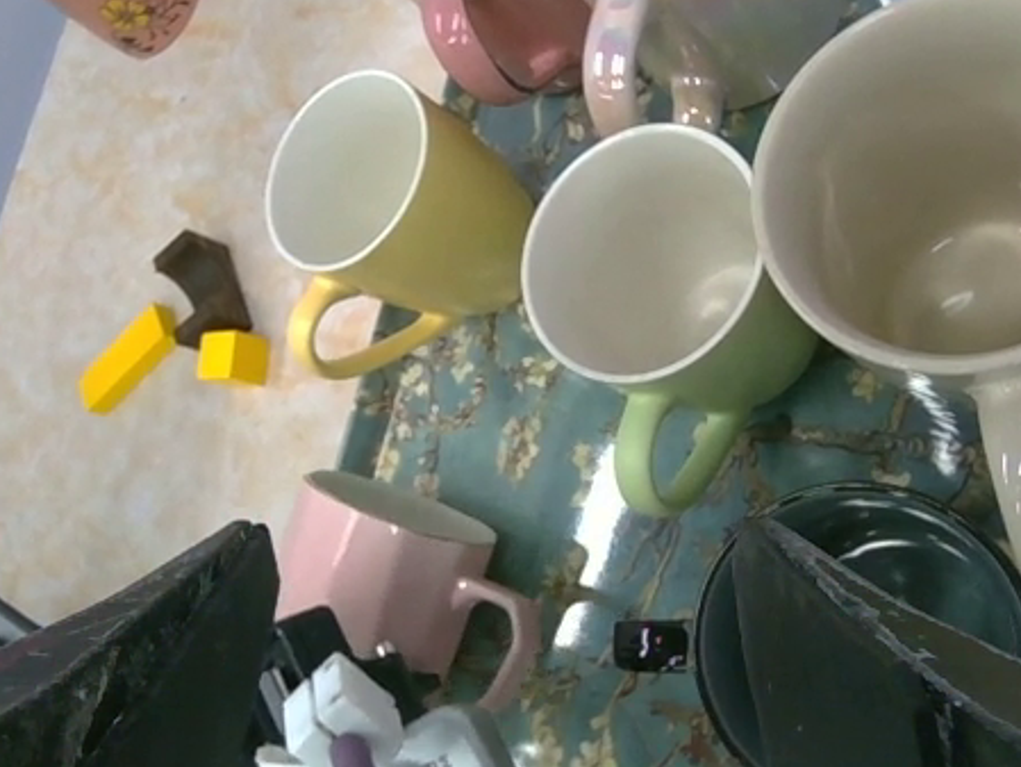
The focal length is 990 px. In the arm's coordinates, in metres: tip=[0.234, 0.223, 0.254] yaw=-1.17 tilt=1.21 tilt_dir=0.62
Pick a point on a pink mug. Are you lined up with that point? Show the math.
Pink mug: pixel (378, 551)
Where the gripper would land if lowered straight down: (860, 625)
Offset right in the picture: about -0.152 m
Offset up in the picture: about 0.028 m
Picture right, in the arm's axes = (cos(yaw), sin(yaw)) = (cos(-1.17), sin(-1.17)) = (0.390, -0.921)
Picture up, in the arm's axes = (-sin(yaw), cos(yaw)) = (0.921, 0.390)
Move = offset right * picture right + offset up * picture up = -0.152 * (0.390, -0.921) + 0.028 * (0.921, 0.390) = (-0.033, 0.151) m
Goal = tip + move = (0.234, 0.223) + (-0.033, 0.151) = (0.201, 0.374) m
Distance to move = sqrt((-0.033)^2 + 0.151^2) = 0.155 m
Lined up (within 0.02 m)? 0.155 >= 0.02, so no
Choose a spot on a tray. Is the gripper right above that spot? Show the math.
Tray: pixel (478, 426)
Where the gripper would land if lowered straight down: (860, 625)
Offset right in the picture: about -0.156 m
Offset up in the picture: about 0.092 m
Picture right, in the arm's axes = (cos(yaw), sin(yaw)) = (cos(-1.17), sin(-1.17)) = (0.390, -0.921)
Picture up, in the arm's axes = (-sin(yaw), cos(yaw)) = (0.921, 0.390)
Move = offset right * picture right + offset up * picture up = -0.156 * (0.390, -0.921) + 0.092 * (0.921, 0.390) = (0.024, 0.180) m
Goal = tip + move = (0.234, 0.223) + (0.024, 0.180) = (0.258, 0.403) m
Distance to move = sqrt(0.024^2 + 0.180^2) = 0.182 m
Lined up (within 0.02 m)? 0.182 >= 0.02, so no
